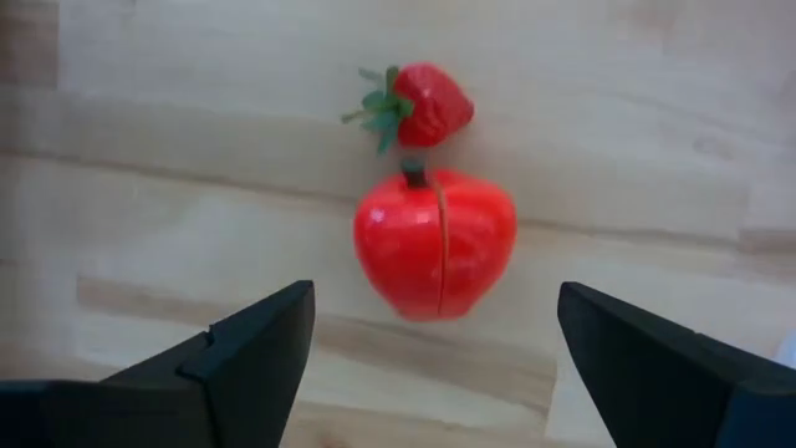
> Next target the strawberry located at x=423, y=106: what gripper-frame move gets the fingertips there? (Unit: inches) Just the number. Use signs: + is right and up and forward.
(-0.1, 1.8, 2.3)
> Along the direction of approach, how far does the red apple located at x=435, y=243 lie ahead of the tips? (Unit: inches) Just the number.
1.0
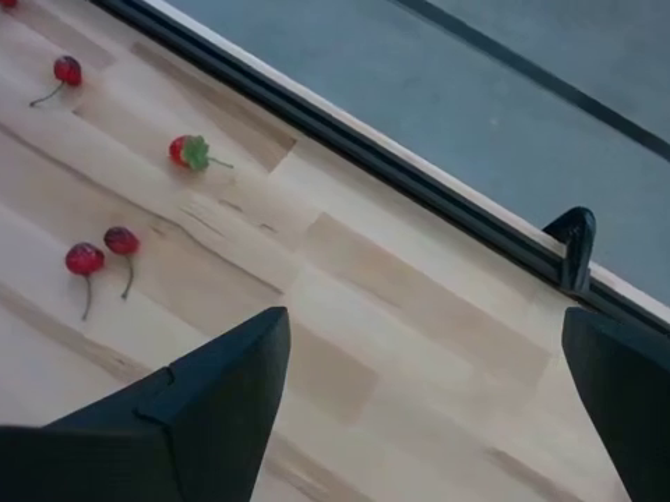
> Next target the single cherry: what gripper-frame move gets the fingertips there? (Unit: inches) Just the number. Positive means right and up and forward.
(-11.1, 2.4, 11.7)
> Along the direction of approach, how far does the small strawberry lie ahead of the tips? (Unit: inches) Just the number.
10.5
